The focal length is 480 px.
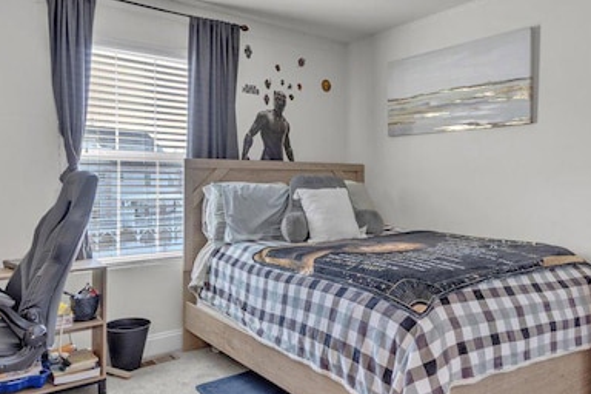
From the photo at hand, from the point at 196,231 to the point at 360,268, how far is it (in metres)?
1.64

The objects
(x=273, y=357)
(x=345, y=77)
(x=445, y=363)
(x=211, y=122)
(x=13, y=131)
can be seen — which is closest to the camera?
(x=445, y=363)

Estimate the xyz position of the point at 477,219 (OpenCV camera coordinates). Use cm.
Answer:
(133, 16, 340)

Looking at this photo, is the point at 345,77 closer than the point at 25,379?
No

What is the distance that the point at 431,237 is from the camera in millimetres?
3149

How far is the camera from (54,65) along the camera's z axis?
2.99 m

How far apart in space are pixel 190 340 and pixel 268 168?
4.56 feet

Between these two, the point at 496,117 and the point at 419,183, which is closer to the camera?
the point at 496,117

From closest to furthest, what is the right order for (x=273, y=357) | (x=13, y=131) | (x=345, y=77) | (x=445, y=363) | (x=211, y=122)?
(x=445, y=363) < (x=273, y=357) < (x=13, y=131) < (x=211, y=122) < (x=345, y=77)

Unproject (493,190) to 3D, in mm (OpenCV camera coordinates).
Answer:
(1401, -50, 3295)

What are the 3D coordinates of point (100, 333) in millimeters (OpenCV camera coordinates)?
(-1091, 768, 2798)

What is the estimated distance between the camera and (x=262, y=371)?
2541 millimetres

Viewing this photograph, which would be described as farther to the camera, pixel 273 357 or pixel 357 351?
pixel 273 357

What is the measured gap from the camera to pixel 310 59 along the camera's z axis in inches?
167

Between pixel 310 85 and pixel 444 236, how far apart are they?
184cm

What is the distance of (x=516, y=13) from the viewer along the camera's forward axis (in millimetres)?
3120

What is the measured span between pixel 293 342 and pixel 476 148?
204 centimetres

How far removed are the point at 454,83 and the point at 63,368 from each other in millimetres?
3128

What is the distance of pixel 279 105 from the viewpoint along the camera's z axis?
402 cm

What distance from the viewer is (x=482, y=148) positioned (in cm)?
335

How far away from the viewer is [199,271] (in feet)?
10.5

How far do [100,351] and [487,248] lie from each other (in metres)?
2.25

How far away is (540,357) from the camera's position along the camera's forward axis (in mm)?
2011
